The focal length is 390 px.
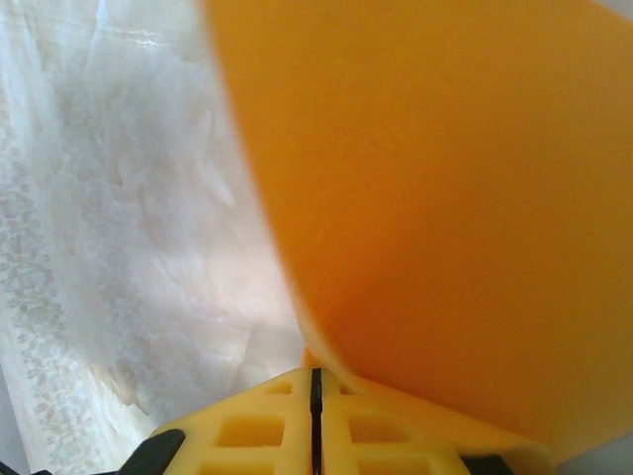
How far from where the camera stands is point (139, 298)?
0.532 ft

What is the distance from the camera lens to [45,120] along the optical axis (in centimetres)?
19.7

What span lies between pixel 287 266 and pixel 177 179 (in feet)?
0.173

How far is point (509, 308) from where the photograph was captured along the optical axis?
5.9 centimetres

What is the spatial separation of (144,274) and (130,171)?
1.58 inches

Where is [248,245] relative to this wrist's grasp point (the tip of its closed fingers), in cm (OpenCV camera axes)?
(-1.9, -3.4, 1.1)

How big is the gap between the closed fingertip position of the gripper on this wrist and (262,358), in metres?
0.024

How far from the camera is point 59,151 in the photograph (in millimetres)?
193

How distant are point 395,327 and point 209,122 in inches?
2.85

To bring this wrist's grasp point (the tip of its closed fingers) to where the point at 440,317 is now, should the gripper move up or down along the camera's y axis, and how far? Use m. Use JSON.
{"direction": "up", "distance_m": 0.022}

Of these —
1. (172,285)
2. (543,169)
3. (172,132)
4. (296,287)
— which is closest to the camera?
(543,169)

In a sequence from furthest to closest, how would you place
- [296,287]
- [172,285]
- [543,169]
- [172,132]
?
1. [172,285]
2. [172,132]
3. [296,287]
4. [543,169]

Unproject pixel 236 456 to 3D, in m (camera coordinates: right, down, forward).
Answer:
(-0.012, 0.032, 0.057)

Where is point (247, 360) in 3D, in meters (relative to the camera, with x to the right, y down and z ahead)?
(-0.021, 0.036, 0.117)

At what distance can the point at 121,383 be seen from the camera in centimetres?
20.3

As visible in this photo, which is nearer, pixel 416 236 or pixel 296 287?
pixel 416 236

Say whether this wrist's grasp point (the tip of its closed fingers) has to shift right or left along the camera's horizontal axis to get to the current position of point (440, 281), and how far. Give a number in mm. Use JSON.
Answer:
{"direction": "right", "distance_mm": 20}

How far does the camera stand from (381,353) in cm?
7.8

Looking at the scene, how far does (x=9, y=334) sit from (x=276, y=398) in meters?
0.515

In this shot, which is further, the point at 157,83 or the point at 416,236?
the point at 157,83

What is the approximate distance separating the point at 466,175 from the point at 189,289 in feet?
0.332

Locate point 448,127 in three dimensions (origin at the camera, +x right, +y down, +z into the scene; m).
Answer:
(0.020, -0.018, 0.060)

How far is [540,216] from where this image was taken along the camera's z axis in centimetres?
5.4

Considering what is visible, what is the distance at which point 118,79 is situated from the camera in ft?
0.444

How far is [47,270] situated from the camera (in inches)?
10.20

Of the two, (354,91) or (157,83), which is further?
(157,83)

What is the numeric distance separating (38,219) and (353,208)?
256 millimetres
